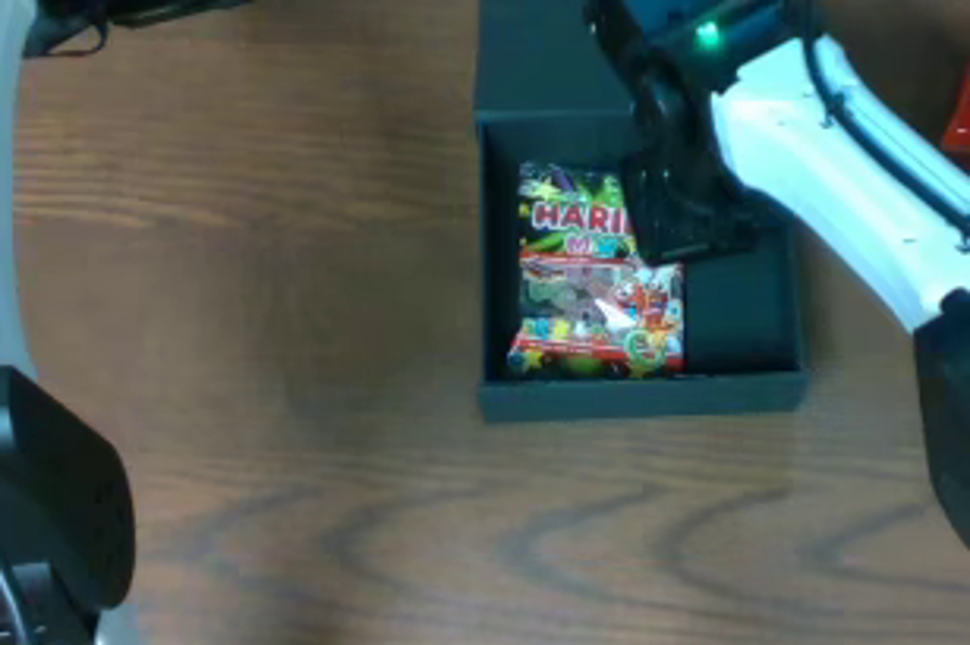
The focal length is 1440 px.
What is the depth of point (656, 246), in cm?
83.3
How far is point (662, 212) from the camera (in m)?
0.839
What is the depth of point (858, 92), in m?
0.625
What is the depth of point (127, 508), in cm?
55.2
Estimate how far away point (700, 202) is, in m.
0.787
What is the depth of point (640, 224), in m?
0.837
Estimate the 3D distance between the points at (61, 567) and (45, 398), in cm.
6.0
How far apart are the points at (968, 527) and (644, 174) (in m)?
0.336
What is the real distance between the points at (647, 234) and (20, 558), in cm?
43.0
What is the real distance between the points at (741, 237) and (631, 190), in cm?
7.0
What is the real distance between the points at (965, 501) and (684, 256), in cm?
30.3
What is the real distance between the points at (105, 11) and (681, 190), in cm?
30.9
